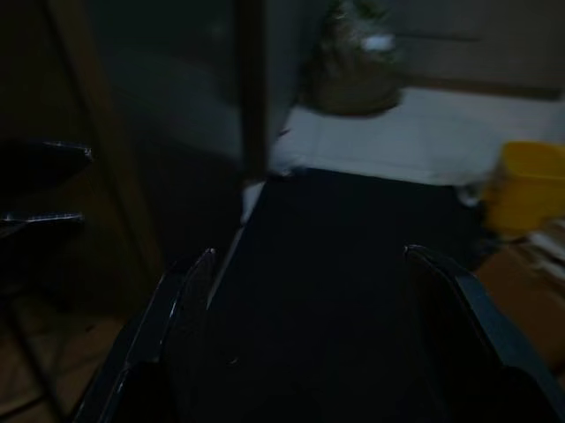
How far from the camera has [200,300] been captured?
9.5 cm

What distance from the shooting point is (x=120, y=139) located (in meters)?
0.591

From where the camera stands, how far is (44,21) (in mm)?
449

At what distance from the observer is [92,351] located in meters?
0.884

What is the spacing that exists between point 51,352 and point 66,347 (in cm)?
3.2

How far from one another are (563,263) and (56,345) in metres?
1.170

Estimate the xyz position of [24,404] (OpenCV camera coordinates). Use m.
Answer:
(-0.568, 0.433, 0.789)

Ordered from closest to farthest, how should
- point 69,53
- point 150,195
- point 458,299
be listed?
point 458,299 → point 69,53 → point 150,195

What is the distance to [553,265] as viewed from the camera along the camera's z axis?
73.2cm

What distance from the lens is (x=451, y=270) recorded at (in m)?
0.087

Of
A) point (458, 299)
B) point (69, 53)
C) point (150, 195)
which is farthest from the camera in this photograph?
point (150, 195)

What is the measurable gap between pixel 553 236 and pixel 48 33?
3.168 ft

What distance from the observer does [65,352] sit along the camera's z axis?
88.2cm

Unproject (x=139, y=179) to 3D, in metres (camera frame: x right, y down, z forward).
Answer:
(-0.263, -0.052, 0.656)

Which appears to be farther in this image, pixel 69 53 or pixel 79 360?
pixel 79 360

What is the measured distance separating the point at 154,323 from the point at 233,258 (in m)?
1.028

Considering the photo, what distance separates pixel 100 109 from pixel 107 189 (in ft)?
0.494

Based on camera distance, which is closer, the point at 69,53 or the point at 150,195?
the point at 69,53

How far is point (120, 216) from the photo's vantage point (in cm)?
67.5

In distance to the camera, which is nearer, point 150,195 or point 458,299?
point 458,299

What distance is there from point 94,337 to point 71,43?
2.407ft

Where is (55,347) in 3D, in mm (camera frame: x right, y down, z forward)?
(-564, 348, 885)

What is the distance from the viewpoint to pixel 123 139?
1.960 ft
